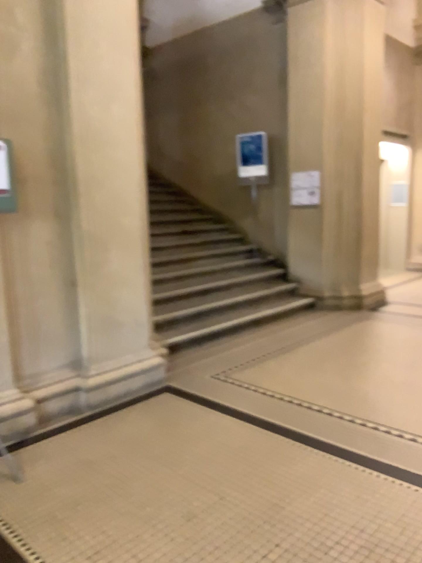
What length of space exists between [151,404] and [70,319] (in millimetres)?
859

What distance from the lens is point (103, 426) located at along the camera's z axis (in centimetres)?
313

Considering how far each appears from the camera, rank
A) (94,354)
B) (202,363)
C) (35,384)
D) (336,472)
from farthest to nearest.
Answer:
1. (202,363)
2. (94,354)
3. (35,384)
4. (336,472)

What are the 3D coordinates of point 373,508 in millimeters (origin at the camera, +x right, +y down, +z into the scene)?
(755, 1064, 2213)

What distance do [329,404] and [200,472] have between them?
1.22 metres

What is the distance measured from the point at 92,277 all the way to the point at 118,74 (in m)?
1.47

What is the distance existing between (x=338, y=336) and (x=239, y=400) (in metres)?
1.90

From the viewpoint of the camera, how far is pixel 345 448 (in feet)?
9.06

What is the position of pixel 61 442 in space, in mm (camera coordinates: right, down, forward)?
(-931, 1004, 2939)

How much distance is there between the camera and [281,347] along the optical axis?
471 cm

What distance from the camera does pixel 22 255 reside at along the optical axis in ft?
10.2

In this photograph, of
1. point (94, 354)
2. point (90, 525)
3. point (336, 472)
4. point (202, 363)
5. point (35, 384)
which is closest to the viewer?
point (90, 525)

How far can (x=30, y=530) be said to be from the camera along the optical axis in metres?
2.13

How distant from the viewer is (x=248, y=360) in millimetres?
4367

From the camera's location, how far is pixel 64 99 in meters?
3.22

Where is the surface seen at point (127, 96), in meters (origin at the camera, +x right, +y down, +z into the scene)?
(-0.63, -1.37, 3.55)

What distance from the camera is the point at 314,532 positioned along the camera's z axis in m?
2.06

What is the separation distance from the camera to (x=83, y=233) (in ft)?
11.0

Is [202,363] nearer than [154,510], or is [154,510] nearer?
[154,510]

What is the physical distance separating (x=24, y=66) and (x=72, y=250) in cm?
122

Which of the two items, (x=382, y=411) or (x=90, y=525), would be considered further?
(x=382, y=411)

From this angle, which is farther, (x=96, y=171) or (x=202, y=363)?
(x=202, y=363)

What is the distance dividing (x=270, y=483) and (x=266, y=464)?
0.19m
